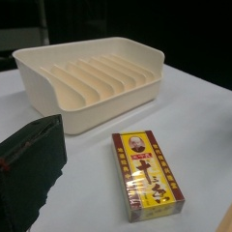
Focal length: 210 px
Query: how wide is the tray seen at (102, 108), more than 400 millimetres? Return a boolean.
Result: False
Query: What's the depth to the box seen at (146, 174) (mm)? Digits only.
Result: 241
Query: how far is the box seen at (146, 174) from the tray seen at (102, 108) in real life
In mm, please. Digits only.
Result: 126
